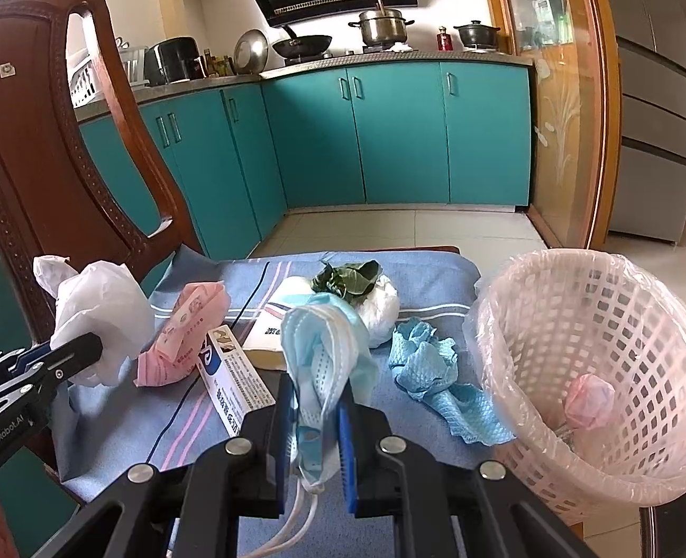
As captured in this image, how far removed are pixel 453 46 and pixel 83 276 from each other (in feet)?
6.575

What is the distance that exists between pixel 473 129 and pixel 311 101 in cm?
75.5

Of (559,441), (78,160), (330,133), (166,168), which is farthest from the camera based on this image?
(330,133)

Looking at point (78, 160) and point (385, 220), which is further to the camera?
point (385, 220)

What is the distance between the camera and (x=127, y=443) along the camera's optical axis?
22.8 cm

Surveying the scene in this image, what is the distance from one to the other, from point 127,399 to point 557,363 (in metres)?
0.523

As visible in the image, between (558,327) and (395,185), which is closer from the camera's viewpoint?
(558,327)

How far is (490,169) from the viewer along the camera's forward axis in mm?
1388

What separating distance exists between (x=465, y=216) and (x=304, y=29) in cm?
138.8

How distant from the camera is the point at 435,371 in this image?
21.8 centimetres

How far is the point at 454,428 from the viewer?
199mm

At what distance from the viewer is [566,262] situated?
297mm

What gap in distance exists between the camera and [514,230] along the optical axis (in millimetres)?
1348

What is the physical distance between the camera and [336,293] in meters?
0.295

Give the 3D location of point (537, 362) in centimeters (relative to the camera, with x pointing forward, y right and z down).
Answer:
(36.0, 25.6, 10.2)

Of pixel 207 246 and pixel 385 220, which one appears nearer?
pixel 207 246

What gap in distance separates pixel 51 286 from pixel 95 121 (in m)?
0.645

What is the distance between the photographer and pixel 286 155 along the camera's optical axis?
5.064 feet

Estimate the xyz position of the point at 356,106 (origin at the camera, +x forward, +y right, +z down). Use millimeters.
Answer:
(1352, 73, -792)

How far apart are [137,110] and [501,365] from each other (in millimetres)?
542

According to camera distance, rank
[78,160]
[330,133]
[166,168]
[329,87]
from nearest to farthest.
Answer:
[78,160], [166,168], [329,87], [330,133]

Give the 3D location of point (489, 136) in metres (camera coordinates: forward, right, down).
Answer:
(1.299, 0.684, -0.661)

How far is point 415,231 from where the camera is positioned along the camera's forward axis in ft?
4.691
